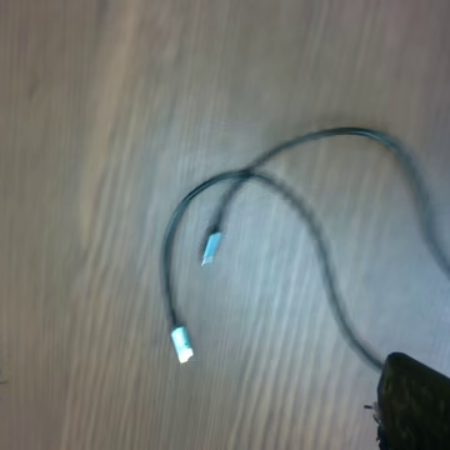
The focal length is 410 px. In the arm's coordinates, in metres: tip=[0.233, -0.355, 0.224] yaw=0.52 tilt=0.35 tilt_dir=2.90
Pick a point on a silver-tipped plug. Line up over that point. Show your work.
Silver-tipped plug: at (181, 343)
Spot straight below the gripper: (264, 214)
Offset right in the picture ≈ -0.065 m
Offset up in the picture ≈ -0.116 m
Picture right, in the arm's axes = (cos(yaw), sin(yaw)) = (cos(0.52), sin(0.52)) = (0.868, 0.497)
Picture up, in the arm's axes = (-sin(yaw), cos(yaw)) = (-0.497, 0.868)
Move = offset right × picture right + offset up × picture up = -0.065 × (0.868, 0.497) + (-0.116) × (-0.497, 0.868) = (0.001, -0.133) m
New position = tip + move = (0.233, -0.355) + (0.001, -0.133) = (0.234, -0.488) m
Length of the move = √(0.001² + (-0.133)²) = 0.133 m
Already lined up (within 0.02 m)? 0.133 ≥ 0.02, so no
